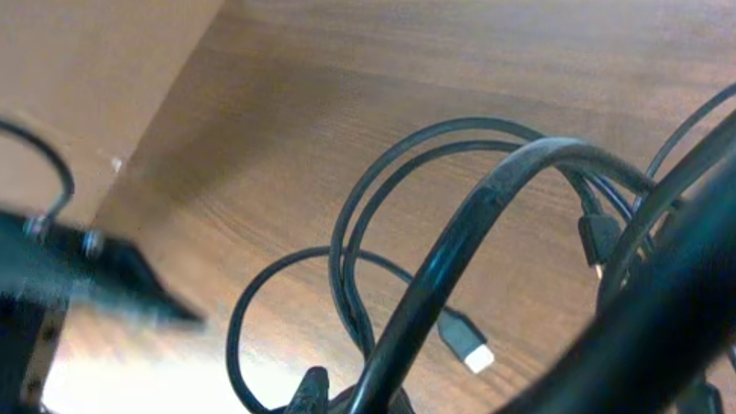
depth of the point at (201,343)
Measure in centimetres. Around 62.2 centimetres.
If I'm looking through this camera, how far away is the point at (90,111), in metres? Close to 0.852 metres.
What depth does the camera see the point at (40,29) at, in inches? 30.2 inches, roughly.
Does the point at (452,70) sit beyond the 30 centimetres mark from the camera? Yes.
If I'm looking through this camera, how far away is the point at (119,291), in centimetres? About 13.7 centimetres from the camera.
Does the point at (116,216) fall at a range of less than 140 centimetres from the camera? Yes.
